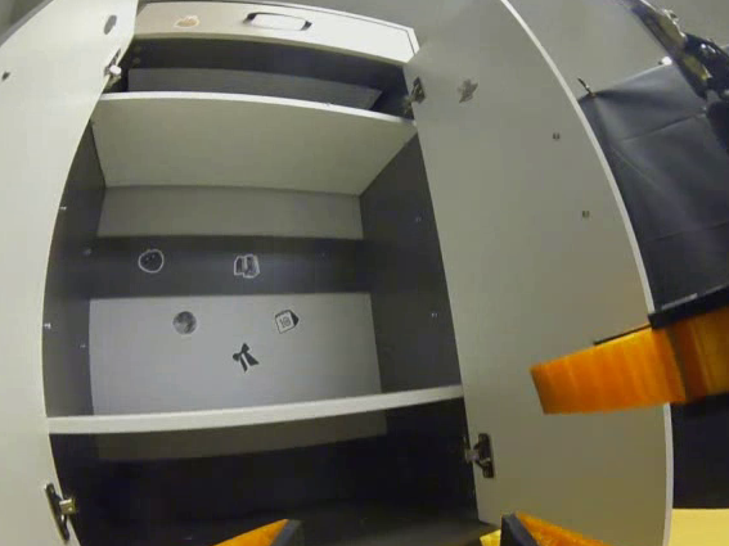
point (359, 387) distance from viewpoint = 0.70 m
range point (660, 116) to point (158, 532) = 1.63 m
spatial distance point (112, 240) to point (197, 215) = 0.16 m
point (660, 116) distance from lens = 0.94 m
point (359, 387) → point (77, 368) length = 0.47 m
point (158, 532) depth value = 0.43 m
